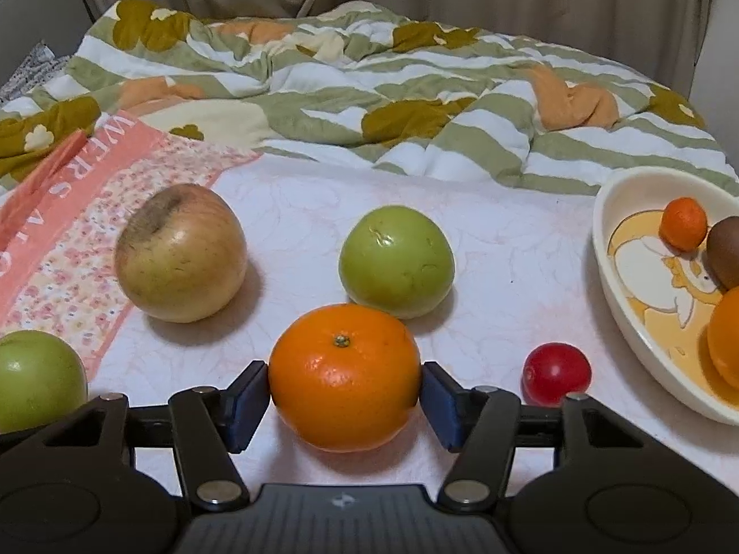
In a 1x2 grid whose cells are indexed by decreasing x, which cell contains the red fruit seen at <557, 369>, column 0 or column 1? column 0
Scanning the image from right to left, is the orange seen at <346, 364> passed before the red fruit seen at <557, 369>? no
